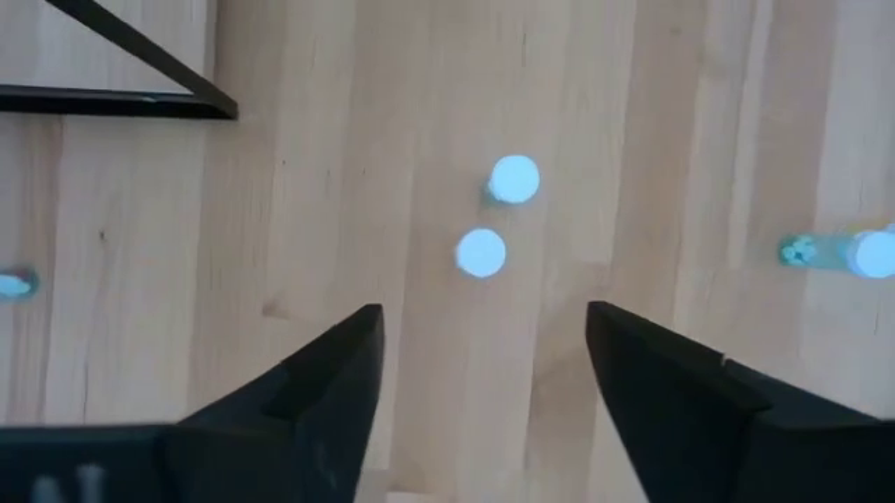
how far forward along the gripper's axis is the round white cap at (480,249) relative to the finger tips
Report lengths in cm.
Something like 13.6cm.
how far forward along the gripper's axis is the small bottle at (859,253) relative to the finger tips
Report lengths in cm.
Something like 14.2cm.
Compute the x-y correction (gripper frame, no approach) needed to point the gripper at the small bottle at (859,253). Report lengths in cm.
Aligning the claw with the small bottle at (859,253) in the gripper's frame takes 22.6cm to the right and 3.7cm down.
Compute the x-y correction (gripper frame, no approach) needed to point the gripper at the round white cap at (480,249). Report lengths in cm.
It's 0.8cm to the right and 3.2cm down in the gripper's frame.
